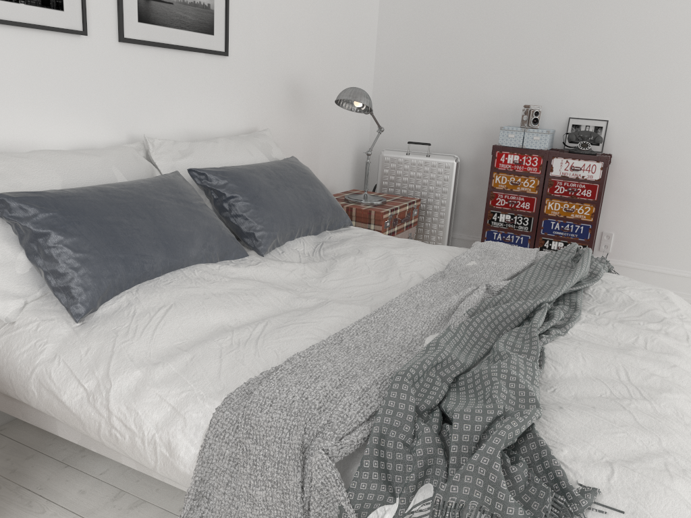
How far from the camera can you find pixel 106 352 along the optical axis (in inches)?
62.6

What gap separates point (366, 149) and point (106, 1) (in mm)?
2705

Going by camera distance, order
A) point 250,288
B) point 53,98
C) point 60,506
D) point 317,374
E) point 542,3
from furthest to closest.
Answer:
point 542,3, point 53,98, point 250,288, point 60,506, point 317,374

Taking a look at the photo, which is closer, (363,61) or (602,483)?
(602,483)

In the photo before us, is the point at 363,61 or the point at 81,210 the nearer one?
the point at 81,210

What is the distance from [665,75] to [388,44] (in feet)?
6.40

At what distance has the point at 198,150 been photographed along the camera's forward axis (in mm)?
2674

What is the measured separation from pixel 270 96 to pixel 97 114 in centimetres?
127

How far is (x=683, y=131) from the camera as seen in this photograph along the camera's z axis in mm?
3871

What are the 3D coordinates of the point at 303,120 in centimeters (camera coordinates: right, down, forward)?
(-27, -91, 391)

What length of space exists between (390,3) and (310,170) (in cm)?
217

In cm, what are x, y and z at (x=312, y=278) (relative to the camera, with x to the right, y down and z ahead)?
(-13, 7, 231)

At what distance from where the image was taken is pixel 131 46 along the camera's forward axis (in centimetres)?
254

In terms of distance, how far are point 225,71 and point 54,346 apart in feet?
6.31

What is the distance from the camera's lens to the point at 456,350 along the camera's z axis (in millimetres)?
1600

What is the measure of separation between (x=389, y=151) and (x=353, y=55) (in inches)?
29.1

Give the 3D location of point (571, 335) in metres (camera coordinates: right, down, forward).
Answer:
(0.73, 0.25, 1.92)

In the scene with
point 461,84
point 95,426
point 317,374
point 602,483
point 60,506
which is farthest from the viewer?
point 461,84

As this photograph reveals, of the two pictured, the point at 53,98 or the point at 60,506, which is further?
the point at 53,98

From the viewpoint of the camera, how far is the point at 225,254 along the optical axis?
2248mm

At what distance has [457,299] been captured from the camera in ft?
6.53

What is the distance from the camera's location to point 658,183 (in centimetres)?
400

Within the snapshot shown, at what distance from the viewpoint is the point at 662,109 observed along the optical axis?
3897 mm
